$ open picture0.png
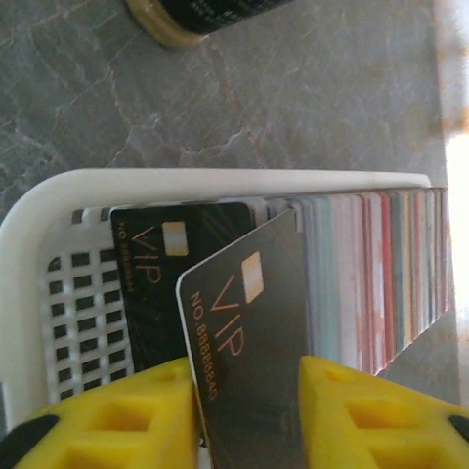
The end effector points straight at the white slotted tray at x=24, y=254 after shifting 0.049 m to the left and 0.033 m up.
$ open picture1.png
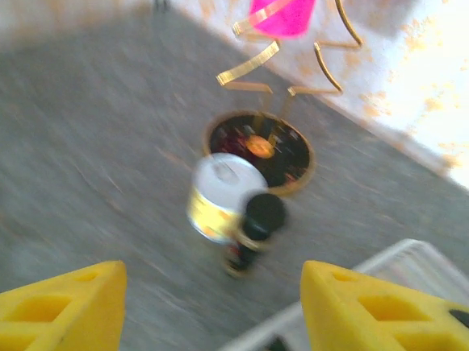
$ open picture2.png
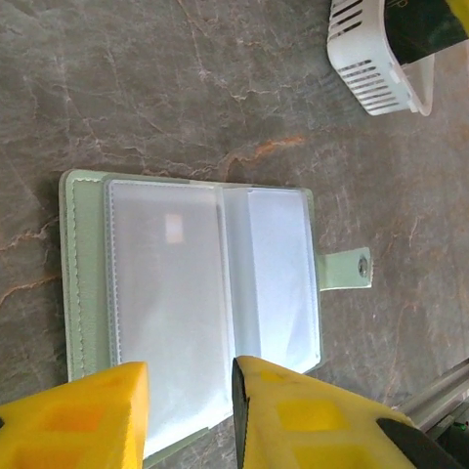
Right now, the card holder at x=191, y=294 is 0.057 m from the gripper tips.
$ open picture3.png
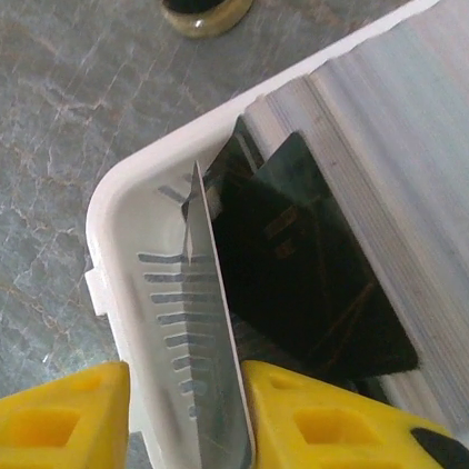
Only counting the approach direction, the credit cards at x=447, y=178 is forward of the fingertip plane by 0.015 m.
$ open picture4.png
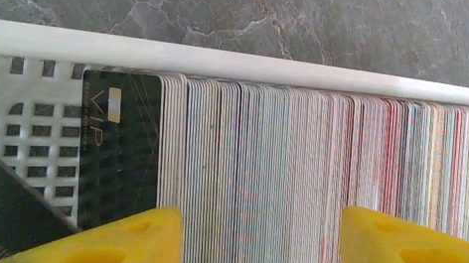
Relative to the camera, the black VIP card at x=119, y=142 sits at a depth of 0.109 m.
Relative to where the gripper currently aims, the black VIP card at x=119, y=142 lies 0.040 m to the left and 0.009 m up.
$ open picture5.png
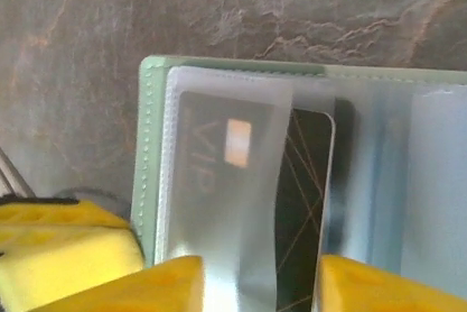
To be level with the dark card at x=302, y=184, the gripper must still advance 0.017 m.
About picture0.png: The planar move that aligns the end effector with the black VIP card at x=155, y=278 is 0.029 m to the left and 0.010 m up.
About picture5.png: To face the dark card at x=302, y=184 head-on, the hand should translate 0.009 m to the right and 0.012 m up.
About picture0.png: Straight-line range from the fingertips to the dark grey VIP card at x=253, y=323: 0.014 m.
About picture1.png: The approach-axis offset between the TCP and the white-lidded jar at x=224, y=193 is 0.208 m.
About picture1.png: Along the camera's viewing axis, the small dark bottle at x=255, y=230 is 0.262 m out.
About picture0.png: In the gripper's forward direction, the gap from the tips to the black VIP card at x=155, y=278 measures 0.028 m.
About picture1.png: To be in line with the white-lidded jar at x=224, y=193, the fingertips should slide 0.010 m to the right.
